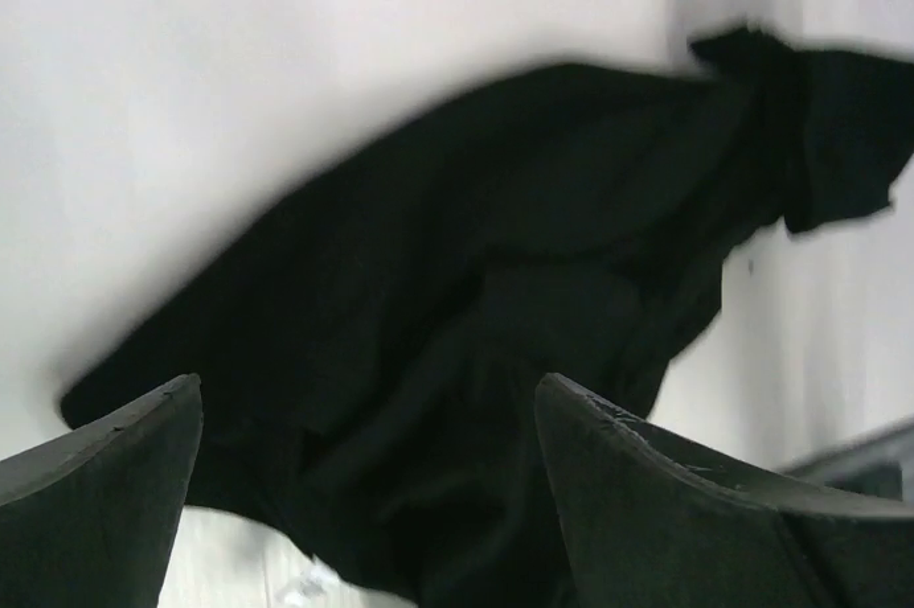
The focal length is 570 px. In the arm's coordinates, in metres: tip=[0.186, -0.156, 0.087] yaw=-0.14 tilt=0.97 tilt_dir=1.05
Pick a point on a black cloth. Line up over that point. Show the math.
Black cloth: pixel (499, 254)
Going straight down, the gripper lands at: (266, 366)
Error right in the image ~ 0.114 m
Error up in the image ~ 0.049 m
Image right, in the arm's axes = (cos(yaw), sin(yaw)) = (cos(-0.14), sin(-0.14)) = (0.990, -0.140)
Image up, in the arm's axes = (-sin(yaw), cos(yaw)) = (0.140, 0.990)
Move = error right * image right + error up * image up = 0.114 * (0.990, -0.140) + 0.049 * (0.140, 0.990) = (0.120, 0.033) m
New position = tip + move = (0.186, -0.156) + (0.120, 0.033) = (0.306, -0.123) m
Distance to move = sqrt(0.120**2 + 0.033**2) = 0.124 m
Lined up to begin with (within 0.02 m)? 0.124 >= 0.02, so no
